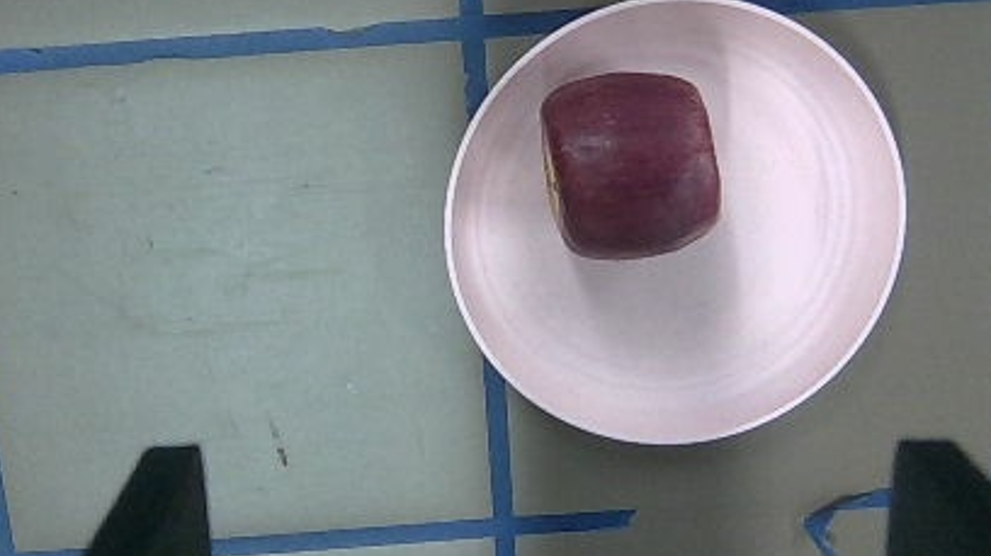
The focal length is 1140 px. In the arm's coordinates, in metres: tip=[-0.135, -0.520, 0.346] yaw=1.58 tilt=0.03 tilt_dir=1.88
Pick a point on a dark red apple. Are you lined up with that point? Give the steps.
Dark red apple: at (625, 137)
Going straight down, the gripper lands at: (484, 136)
Gap right in the picture ≈ 0.051 m
Gap up in the picture ≈ 0.007 m
Picture right, in the arm's axes = (cos(yaw), sin(yaw)) = (cos(1.58), sin(1.58)) = (-0.009, 1.000)
Picture up, in the arm's axes = (-sin(yaw), cos(yaw)) = (-1.000, -0.009)
Move = gap right × picture right + gap up × picture up = 0.051 × (-0.009, 1.000) + 0.007 × (-1.000, -0.009) = (-0.007, 0.051) m
Goal = tip + move = (-0.135, -0.520) + (-0.007, 0.051) = (-0.142, -0.469) m
Distance to move = √((-0.007)² + 0.051²) = 0.051 m
Lined up (within 0.02 m)? 0.051 ≥ 0.02, so no
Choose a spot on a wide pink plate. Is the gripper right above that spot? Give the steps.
Wide pink plate: at (695, 343)
Going straight down, the gripper lands at: (484, 136)
Gap right in the picture ≈ 0.095 m
Gap up in the picture ≈ -0.100 m
Picture right, in the arm's axes = (cos(yaw), sin(yaw)) = (cos(1.58), sin(1.58)) = (-0.009, 1.000)
Picture up, in the arm's axes = (-sin(yaw), cos(yaw)) = (-1.000, -0.009)
Move = gap right × picture right + gap up × picture up = 0.095 × (-0.009, 1.000) + (-0.100) × (-1.000, -0.009) = (0.099, 0.096) m
Goal = tip + move = (-0.135, -0.520) + (0.099, 0.096) = (-0.036, -0.424) m
Distance to move = √(0.099² + 0.096²) = 0.138 m
Lined up (within 0.02 m)? 0.138 ≥ 0.02, so no
